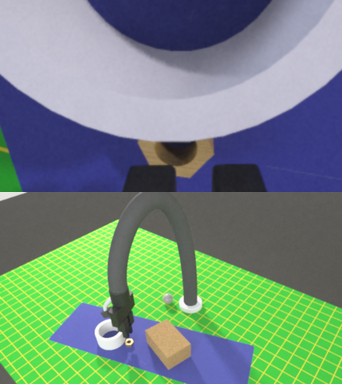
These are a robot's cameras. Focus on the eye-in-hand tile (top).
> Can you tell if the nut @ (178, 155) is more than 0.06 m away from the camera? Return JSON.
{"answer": true}
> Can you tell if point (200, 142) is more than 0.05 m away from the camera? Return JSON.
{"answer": true}
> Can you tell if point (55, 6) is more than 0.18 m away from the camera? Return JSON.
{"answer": false}
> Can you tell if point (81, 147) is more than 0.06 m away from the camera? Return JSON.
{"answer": true}
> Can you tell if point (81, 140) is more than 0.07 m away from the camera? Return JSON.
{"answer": true}
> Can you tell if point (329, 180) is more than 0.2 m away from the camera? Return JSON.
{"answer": false}
